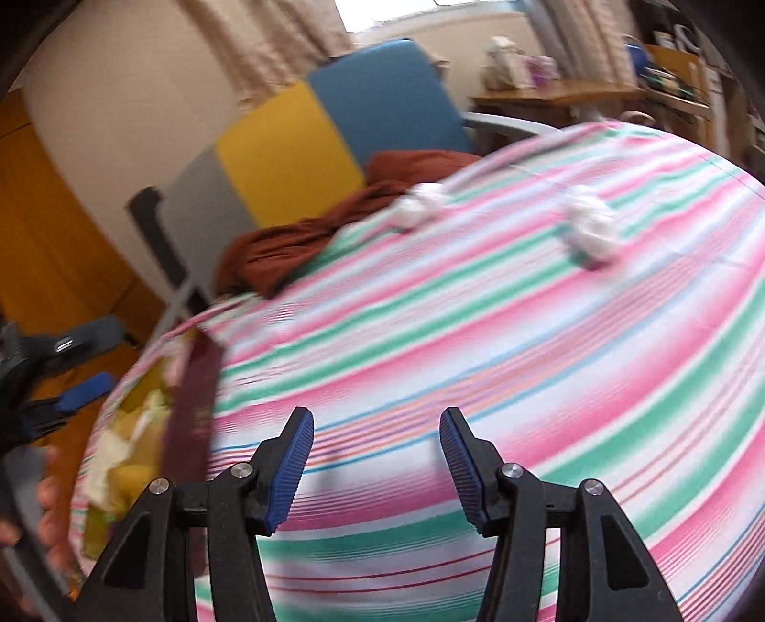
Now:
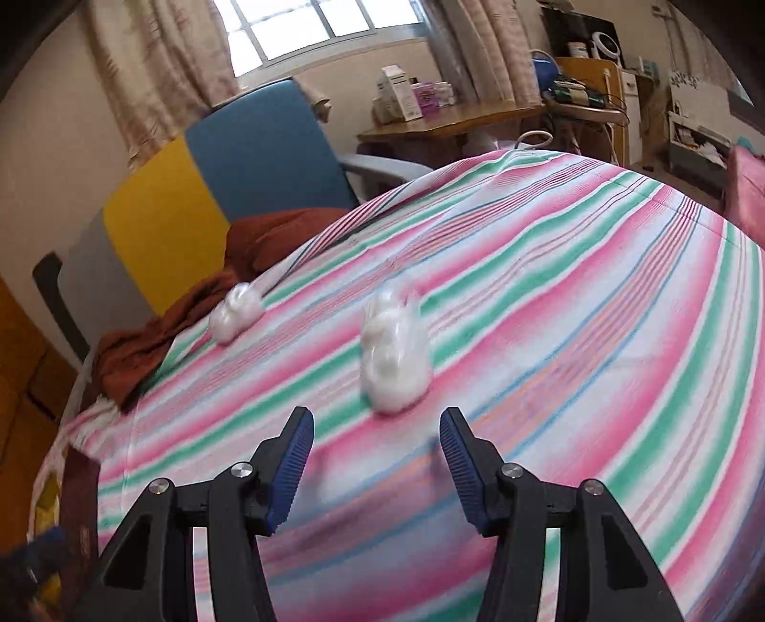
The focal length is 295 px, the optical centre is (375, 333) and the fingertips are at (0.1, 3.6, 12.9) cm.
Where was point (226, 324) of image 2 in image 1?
[414, 211]
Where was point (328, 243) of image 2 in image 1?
[492, 167]
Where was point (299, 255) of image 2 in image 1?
[467, 173]
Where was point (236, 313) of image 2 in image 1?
[425, 202]
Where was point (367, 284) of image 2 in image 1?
[542, 195]
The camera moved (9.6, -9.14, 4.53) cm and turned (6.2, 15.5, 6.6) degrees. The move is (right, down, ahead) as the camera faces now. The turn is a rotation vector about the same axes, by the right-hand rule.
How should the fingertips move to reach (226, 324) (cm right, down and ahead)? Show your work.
Match in image 1: (414, 211)
Lens distortion: too large to triangulate
Depth ≈ 27.4 cm
Right of the camera ≈ -15.3 cm
Down from the camera ≈ -1.0 cm
From the fingertips = (right, down, depth) − fingertips = (-15.3, -1.0, 27.4) − (0.1, 3.6, 12.9) = (-15.4, -4.6, 14.5) cm
If I closed now, would that point be between the fingertips? no
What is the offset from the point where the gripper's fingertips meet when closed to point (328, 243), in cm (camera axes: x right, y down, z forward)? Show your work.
Match in image 1: (492, 167)
Lens distortion: too large to triangulate
Depth ≈ 33.7 cm
Right of the camera ≈ -5.6 cm
Down from the camera ≈ -10.8 cm
From the fingertips = (right, down, depth) − fingertips = (-5.6, -10.8, 33.7) − (0.1, 3.6, 12.9) = (-5.7, -14.4, 20.8) cm
If I closed now, would that point be between the fingertips? no
